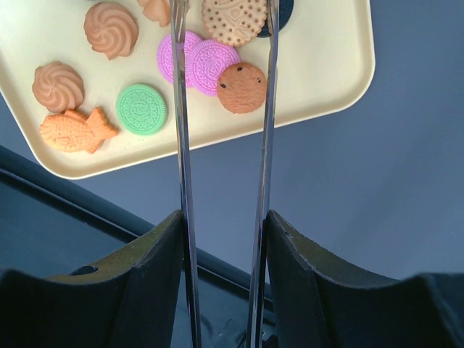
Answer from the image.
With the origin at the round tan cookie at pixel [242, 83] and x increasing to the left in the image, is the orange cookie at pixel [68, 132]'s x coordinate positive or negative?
positive
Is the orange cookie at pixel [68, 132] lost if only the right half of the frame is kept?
yes
